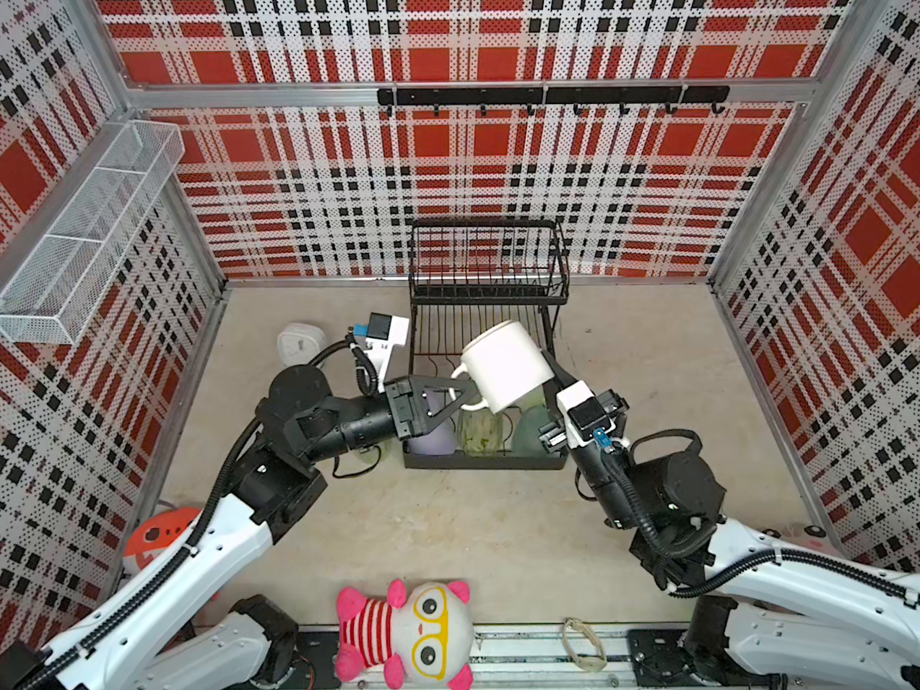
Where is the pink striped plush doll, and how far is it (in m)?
(428, 636), 0.702 m
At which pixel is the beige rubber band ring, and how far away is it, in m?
(588, 664), 0.733 m
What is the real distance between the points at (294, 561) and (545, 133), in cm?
87.4
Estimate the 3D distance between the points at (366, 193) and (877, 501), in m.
1.046
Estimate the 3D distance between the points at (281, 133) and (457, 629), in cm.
88.4
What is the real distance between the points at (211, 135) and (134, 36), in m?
0.184
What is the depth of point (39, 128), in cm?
73.9
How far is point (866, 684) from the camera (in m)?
0.517
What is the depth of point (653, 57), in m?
0.887
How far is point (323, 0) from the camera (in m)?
0.812
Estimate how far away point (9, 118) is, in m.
0.692
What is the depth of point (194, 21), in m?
0.835
